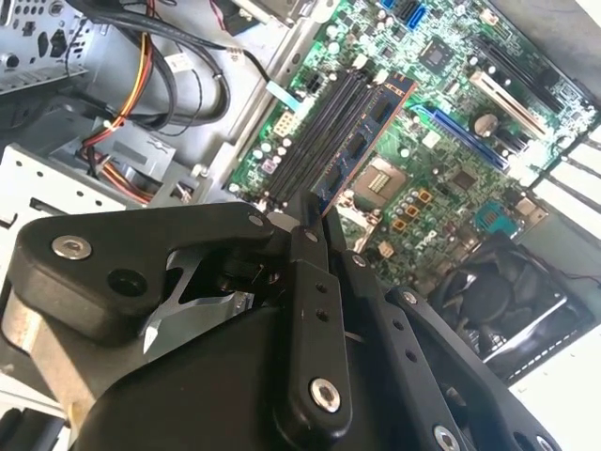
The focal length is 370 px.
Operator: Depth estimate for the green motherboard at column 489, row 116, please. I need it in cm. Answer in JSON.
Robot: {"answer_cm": 31.9}
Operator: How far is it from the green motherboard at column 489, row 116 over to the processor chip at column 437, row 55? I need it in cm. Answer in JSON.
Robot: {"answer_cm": 7.1}
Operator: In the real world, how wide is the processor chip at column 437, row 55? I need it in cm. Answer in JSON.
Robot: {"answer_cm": 2.3}
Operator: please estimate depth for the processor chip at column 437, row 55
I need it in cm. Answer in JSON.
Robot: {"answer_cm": 29.9}
